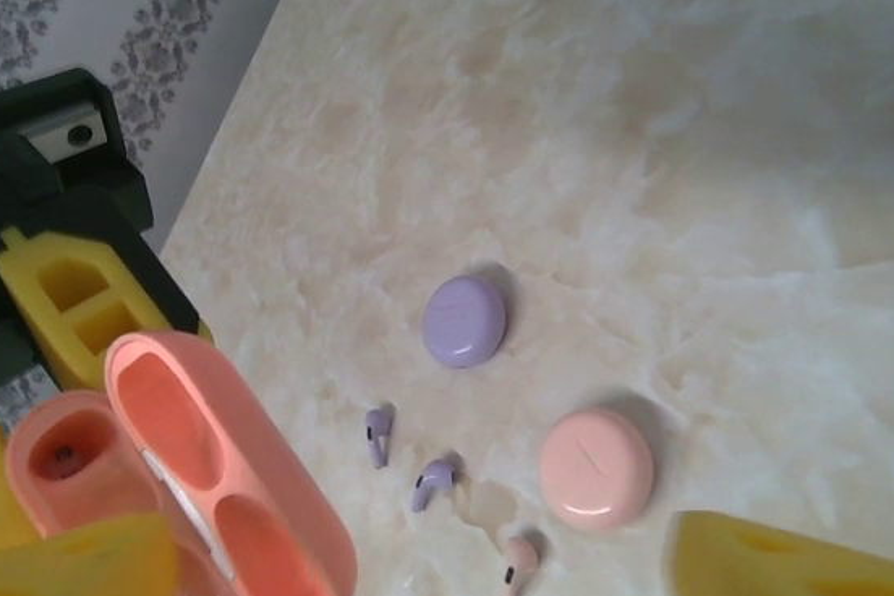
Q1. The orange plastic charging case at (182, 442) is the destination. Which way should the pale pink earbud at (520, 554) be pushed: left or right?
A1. left

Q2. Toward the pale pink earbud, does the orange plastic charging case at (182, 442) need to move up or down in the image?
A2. down

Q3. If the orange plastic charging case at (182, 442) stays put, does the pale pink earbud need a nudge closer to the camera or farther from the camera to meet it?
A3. closer

